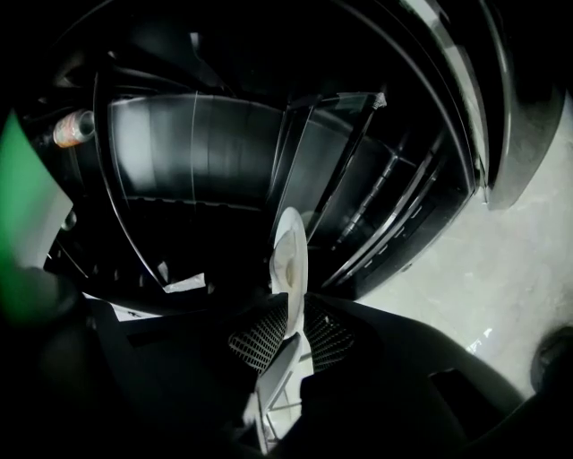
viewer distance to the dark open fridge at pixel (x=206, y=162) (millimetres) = 280
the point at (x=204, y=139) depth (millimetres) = 242
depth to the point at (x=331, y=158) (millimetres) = 210
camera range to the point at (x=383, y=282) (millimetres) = 247
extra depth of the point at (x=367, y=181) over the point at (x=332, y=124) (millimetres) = 89
